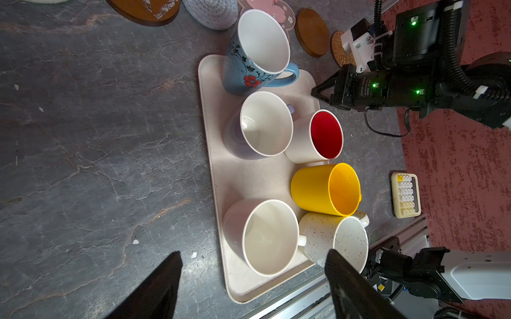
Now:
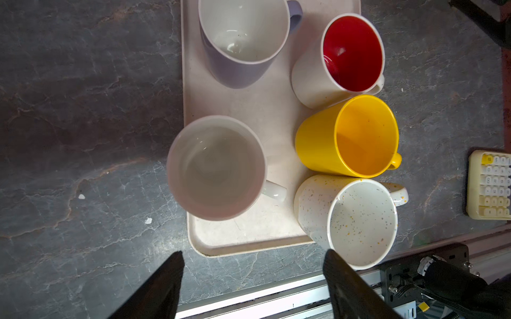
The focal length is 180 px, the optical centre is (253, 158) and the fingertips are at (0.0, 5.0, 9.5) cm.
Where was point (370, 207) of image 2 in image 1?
[348, 231]
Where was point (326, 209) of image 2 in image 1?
[330, 242]
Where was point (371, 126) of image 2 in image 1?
[342, 178]
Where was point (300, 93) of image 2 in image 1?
[291, 155]
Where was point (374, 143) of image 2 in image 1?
[346, 190]
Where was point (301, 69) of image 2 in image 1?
[293, 143]
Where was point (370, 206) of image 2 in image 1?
[349, 230]
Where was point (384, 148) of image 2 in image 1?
[353, 193]
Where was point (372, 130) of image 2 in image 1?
[343, 181]
